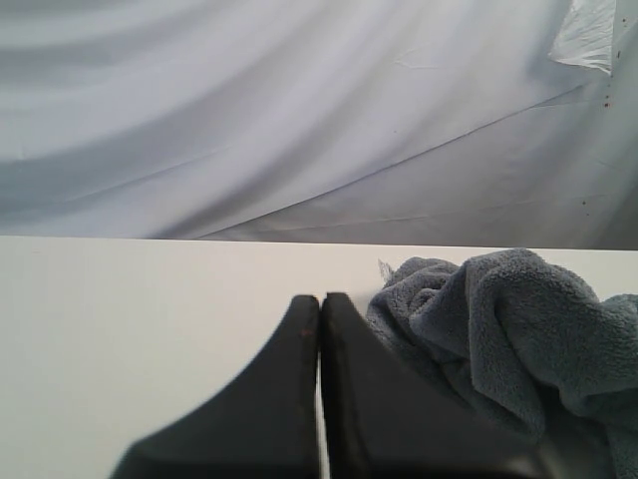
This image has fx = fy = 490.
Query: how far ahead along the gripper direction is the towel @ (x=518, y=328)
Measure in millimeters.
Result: 95 mm.
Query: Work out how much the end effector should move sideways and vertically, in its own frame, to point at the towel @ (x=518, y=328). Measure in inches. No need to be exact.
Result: Right: 4 in, down: 2 in.
